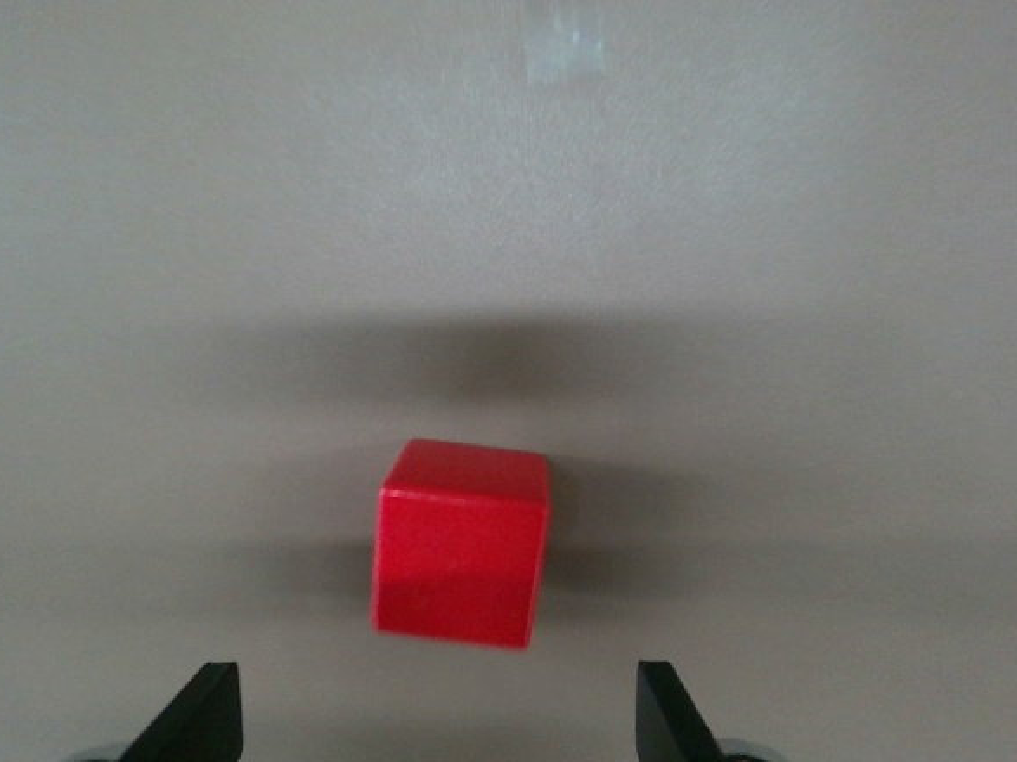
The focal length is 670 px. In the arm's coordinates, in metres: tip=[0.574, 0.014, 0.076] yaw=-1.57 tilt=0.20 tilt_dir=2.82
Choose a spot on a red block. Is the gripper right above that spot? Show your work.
Red block: at (463, 518)
Where the gripper would land: (455, 593)
Error right in the picture ≈ 0.003 m
Error up in the picture ≈ 0.025 m
Picture right, in the arm's axes = (cos(yaw), sin(yaw)) = (cos(-1.57), sin(-1.57)) = (0.001, -1.000)
Picture up, in the arm's axes = (-sin(yaw), cos(yaw)) = (1.000, 0.001)
Move = error right × picture right + error up × picture up = 0.003 × (0.001, -1.000) + 0.025 × (1.000, 0.001) = (0.025, -0.003) m
Goal = tip + move = (0.574, 0.014) + (0.025, -0.003) = (0.599, 0.011) m
Length of the move = √(0.025² + (-0.003)²) = 0.025 m
Lined up (within 0.02 m)? 0.025 ≥ 0.02, so no
